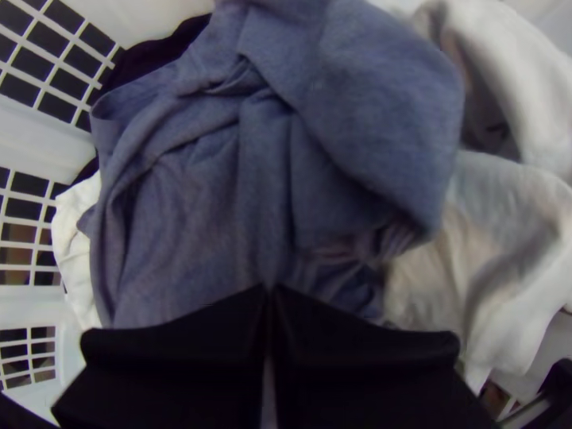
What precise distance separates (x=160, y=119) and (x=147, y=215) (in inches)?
2.22

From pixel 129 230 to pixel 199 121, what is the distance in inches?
2.99

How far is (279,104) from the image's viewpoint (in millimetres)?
129

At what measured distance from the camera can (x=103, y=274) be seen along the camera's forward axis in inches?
5.48

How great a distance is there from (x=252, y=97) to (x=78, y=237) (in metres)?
0.155

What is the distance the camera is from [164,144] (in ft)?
0.460

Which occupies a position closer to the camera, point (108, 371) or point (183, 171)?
point (108, 371)

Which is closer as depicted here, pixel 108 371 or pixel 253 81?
pixel 108 371

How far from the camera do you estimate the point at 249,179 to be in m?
0.123

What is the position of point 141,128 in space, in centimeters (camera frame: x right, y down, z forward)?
(-8.3, -5.0, 13.7)

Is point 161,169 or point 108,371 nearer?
point 108,371

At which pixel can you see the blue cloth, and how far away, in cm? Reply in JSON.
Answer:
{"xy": [201, 191], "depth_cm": 13.0}

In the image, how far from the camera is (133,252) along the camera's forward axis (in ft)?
0.461

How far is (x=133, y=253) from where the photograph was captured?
140 millimetres

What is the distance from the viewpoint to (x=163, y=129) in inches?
5.57

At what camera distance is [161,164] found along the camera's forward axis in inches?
5.59

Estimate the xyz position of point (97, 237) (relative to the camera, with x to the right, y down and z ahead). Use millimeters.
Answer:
(-112, 13, 135)
